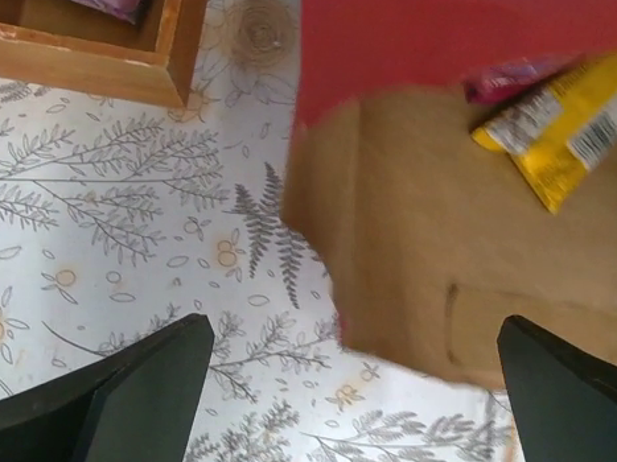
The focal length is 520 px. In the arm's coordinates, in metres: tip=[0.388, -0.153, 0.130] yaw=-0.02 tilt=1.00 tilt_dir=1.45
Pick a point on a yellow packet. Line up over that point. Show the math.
Yellow packet: pixel (558, 132)
Going straight down, the gripper lands at: (319, 326)
Error right in the image ~ 0.121 m
Error up in the image ~ 0.101 m
Image right, in the arm's axes = (cos(yaw), sin(yaw)) = (cos(-0.02), sin(-0.02)) = (1.000, -0.020)
Image up, in the arm's axes = (-sin(yaw), cos(yaw)) = (0.020, 1.000)
Move = error right * image right + error up * image up = 0.121 * (1.000, -0.020) + 0.101 * (0.020, 1.000) = (0.123, 0.099) m
New position = tip + move = (0.388, -0.153) + (0.123, 0.099) = (0.511, -0.054) m
Length of the move = sqrt(0.123**2 + 0.099**2) = 0.158 m
Lined up before moving (within 0.02 m)? 0.158 >= 0.02, so no
